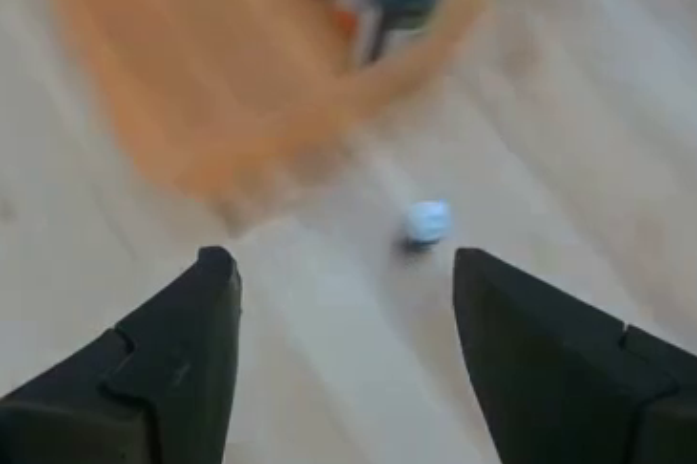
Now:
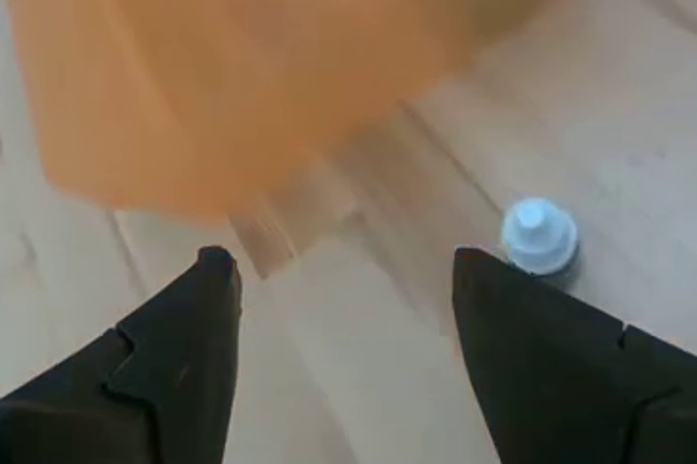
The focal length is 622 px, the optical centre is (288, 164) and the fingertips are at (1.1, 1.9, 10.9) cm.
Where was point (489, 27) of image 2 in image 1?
[390, 94]
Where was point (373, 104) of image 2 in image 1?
[316, 134]
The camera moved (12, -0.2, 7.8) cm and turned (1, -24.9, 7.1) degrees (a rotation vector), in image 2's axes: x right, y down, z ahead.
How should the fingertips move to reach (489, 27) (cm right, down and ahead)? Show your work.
Same point in image 1: (390, 94)
Lens distortion: small
With the camera's turn undone = (390, 94) rotated by (-1, 24.9, -7.1) degrees = (698, 60)
Disparity in x = 698 − 489 = 209 px
Pixels from centre = 698 − 288 = 410 px
Depth = (focal length × move right − pixels from centre × move ahead) / disparity = (622 × 12 − 410 × 7.8) / 209 = (7464 − 3198) / 209 = 4266 / 209 = 20.4 cm
Right of the camera = (x − centre x) × depth / focal length = (489 − 288) × 20.4 / 622 = 6.6 cm
Down from the camera = (y − centre y) × depth / focal length = (27 − 164) × 20.4 / 622 = -4.5 cm
Offset = (right, down, depth) − fingertips = (6.6, -4.5, 20.4) − (1.1, 1.9, 10.9) = (5.5, -6.4, 9.5) cm
Would the fingertips close on that exact spot? no
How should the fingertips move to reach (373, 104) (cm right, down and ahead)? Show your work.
Same point in image 1: (316, 134)
Lens distortion: small
With the camera's turn undone = (316, 134) rotated by (-1, 24.9, -7.1) degrees = (607, 120)
Disparity in x = 607 − 373 = 234 px
Pixels from centre = 607 − 288 = 319 px
Depth = (focal length × move right − pixels from centre × move ahead) / disparity = (622 × 12 − 319 × 7.8) / 234 = (7464 − 2488.2) / 234 = 4975.8 / 234 = 21.3 cm
Right of the camera = (x − centre x) × depth / focal length = (373 − 288) × 21.3 / 622 = 2.9 cm
Down from the camera = (y − centre y) × depth / focal length = (104 − 164) × 21.3 / 622 = -2.1 cm
Offset = (right, down, depth) − fingertips = (2.9, -2.1, 21.3) − (1.1, 1.9, 10.9) = (1.8, -4.0, 10.4) cm
Would the fingertips close on that exact spot? no
